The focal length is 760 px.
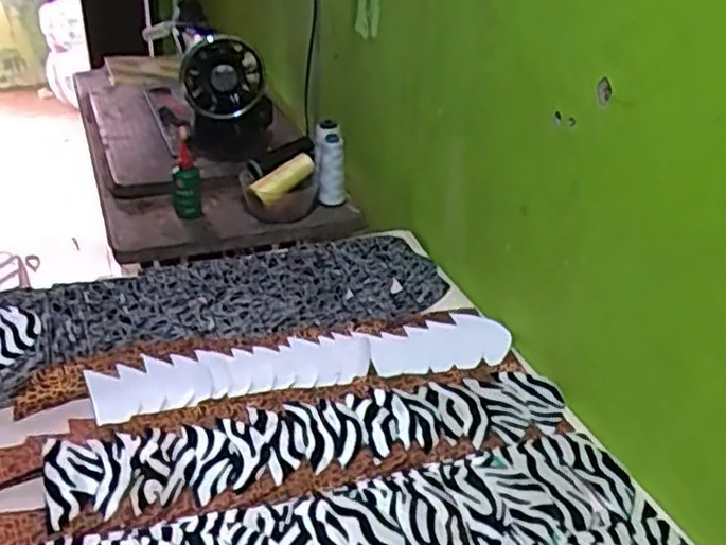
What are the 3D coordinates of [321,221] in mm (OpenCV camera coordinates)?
(-67, -83, 1227)

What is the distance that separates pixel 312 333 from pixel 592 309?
0.333 meters

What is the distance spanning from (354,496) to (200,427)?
0.587 feet

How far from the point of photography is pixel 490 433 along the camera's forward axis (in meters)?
0.787

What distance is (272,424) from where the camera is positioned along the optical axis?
2.594 feet

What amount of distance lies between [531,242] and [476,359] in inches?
5.99

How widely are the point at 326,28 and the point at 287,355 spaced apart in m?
0.748

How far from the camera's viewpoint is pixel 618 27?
0.700 meters

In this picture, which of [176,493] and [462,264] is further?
[462,264]

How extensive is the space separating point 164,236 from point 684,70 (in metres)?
0.816

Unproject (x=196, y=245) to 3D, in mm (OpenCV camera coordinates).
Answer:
(-261, -42, 1186)

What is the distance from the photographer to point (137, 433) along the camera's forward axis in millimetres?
768

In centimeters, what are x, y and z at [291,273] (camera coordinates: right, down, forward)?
(-9.7, 0.1, 103.5)

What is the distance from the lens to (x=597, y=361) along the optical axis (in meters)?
0.807

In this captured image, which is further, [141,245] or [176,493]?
[141,245]

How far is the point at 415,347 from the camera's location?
903mm

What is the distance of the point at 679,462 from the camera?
0.698 m

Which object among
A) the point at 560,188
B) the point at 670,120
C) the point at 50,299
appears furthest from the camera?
the point at 50,299

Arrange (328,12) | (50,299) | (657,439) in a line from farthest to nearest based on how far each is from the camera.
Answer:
(328,12) > (50,299) > (657,439)

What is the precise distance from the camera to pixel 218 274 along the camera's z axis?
3.356 ft

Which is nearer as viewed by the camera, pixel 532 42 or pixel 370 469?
pixel 370 469

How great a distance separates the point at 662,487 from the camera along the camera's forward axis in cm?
72.2

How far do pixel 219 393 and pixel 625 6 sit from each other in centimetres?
56.3
